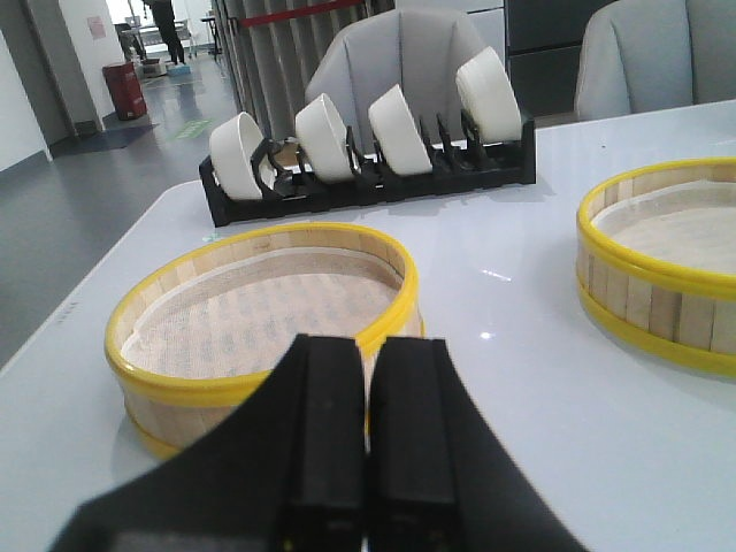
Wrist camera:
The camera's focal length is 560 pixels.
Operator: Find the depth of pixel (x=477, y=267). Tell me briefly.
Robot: The camera is separated from pixel (x=477, y=267) by 52.2 cm.
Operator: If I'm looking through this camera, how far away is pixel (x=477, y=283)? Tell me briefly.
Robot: Relative to the camera, pixel (x=477, y=283) sits at a depth of 49.5 cm.
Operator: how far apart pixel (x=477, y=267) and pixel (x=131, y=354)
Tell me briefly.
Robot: The actual distance between pixel (x=477, y=267) and pixel (x=131, y=354) is close to 30.0 cm.
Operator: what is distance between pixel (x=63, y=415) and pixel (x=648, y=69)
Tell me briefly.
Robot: Straight-line distance, pixel (x=63, y=415) to pixel (x=648, y=69): 102.5 cm.
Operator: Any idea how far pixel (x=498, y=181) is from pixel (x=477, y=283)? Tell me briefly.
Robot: distance from pixel (x=498, y=181) to pixel (x=477, y=283) is roughly 22.7 cm
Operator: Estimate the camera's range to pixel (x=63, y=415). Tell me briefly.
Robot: Relative to the camera, pixel (x=63, y=415) sits at a depth of 41.4 cm.
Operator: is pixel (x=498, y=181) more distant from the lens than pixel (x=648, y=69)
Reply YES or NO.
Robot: NO
